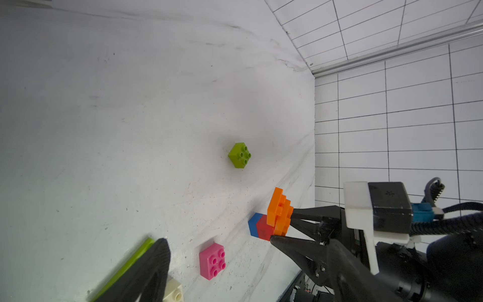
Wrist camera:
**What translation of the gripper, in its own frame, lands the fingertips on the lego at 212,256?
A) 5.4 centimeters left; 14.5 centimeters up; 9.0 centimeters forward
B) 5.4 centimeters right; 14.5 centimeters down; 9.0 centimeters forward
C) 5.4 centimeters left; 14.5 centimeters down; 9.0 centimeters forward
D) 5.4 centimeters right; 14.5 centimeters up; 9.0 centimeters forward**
C

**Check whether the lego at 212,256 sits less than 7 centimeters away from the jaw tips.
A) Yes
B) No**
B

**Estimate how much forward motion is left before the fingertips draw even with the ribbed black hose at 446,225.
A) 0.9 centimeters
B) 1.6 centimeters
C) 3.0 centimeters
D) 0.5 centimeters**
C

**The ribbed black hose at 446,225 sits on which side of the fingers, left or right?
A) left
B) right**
B

